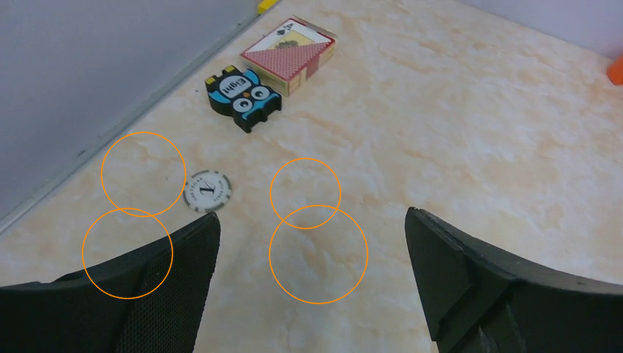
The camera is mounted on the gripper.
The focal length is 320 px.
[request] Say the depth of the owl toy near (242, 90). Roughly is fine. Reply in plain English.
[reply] Depth: 31 centimetres.
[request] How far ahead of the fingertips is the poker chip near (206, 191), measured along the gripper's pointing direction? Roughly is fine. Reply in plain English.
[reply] Roughly 8 centimetres ahead of the tips.
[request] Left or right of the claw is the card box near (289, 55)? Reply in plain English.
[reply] Easy: left.
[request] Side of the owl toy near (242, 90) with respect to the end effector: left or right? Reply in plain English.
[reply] Left for the owl toy near (242, 90).
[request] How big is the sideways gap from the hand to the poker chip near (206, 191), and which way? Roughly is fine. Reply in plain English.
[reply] Roughly 9 centimetres to the left for the poker chip near (206, 191).
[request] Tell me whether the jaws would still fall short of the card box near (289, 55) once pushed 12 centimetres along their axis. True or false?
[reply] true
